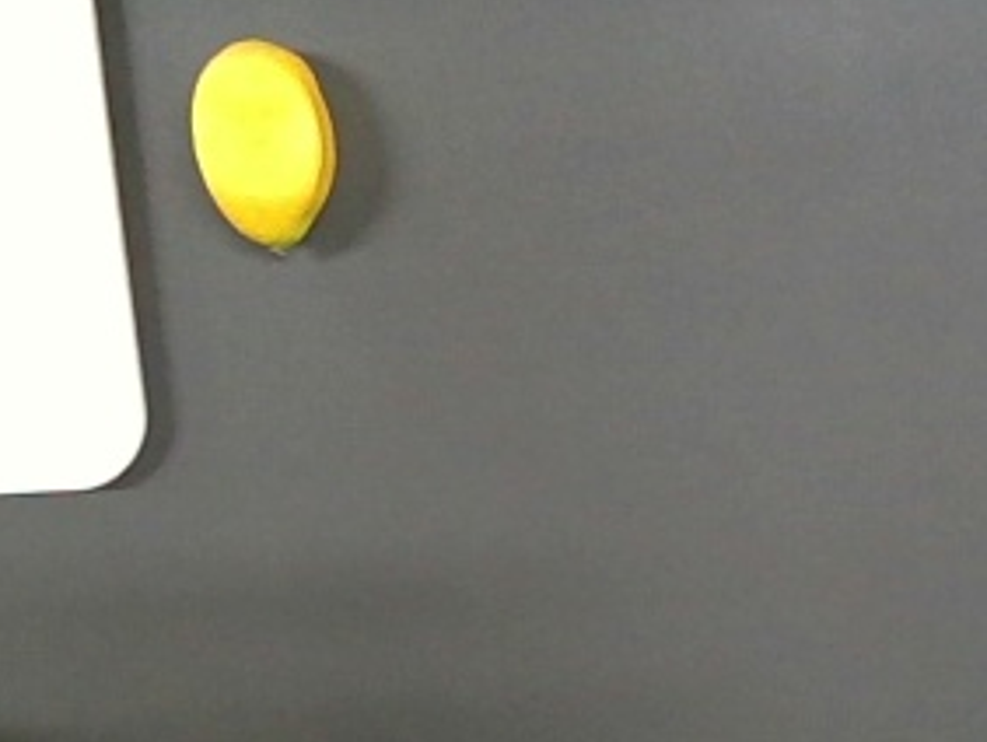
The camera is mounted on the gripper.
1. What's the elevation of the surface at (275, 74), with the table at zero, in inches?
1.5
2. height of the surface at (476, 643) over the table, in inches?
0.0
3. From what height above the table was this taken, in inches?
23.8
